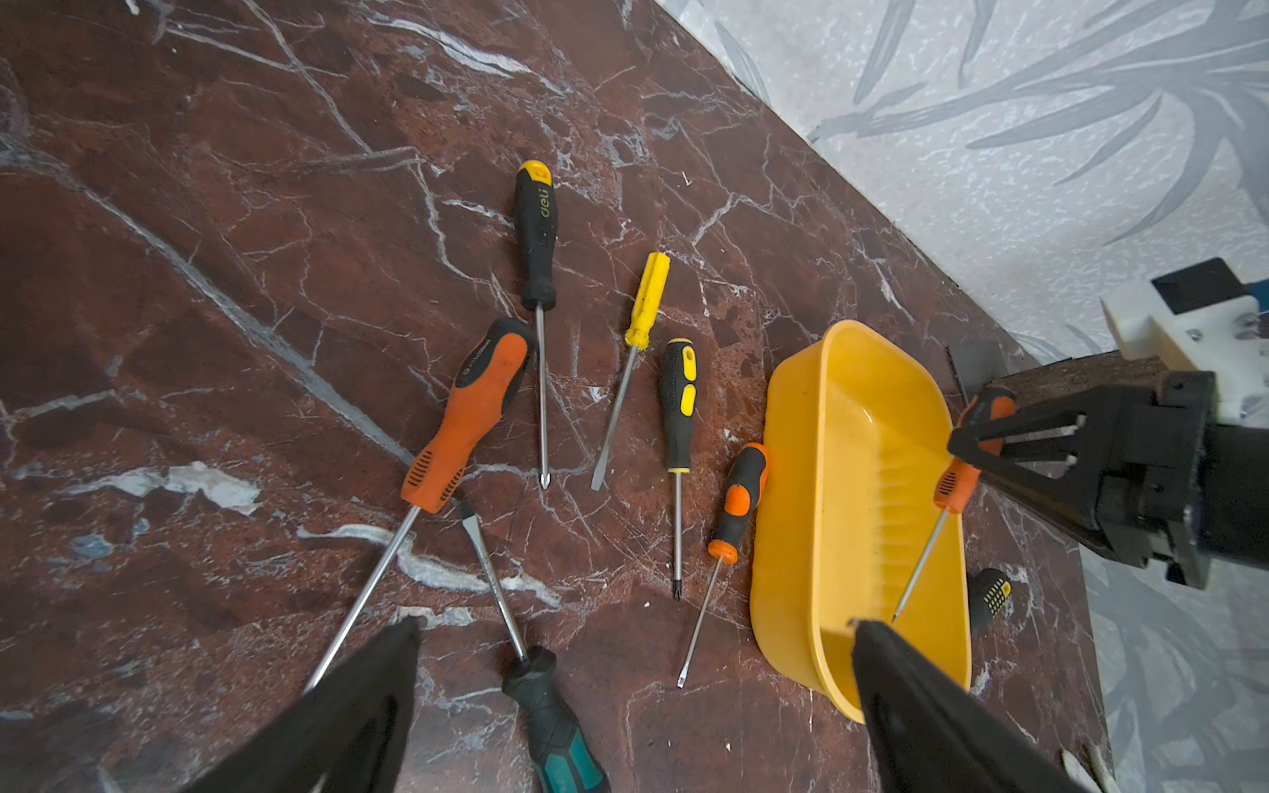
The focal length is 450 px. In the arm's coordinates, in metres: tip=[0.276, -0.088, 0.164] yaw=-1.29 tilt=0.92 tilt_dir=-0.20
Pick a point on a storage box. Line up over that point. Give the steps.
Storage box: pixel (784, 550)
Going straight down, the gripper lands at: (471, 589)
Gap right in the picture ≈ 0.181 m
Gap up in the picture ≈ 0.017 m
Picture right, in the arm's axes = (cos(yaw), sin(yaw)) = (cos(-1.29), sin(-1.29)) = (0.277, -0.961)
Picture up, in the arm's axes = (-sin(yaw), cos(yaw)) = (0.961, 0.277)
Move = gap right * picture right + gap up * picture up = 0.181 * (0.277, -0.961) + 0.017 * (0.961, 0.277) = (0.066, -0.169) m
Target = tip + move = (0.276, -0.088) + (0.066, -0.169) = (0.342, -0.257) m
Distance to move = sqrt(0.066^2 + (-0.169)^2) = 0.181 m
Lined up already (within 0.02 m)? 0.181 >= 0.02, so no
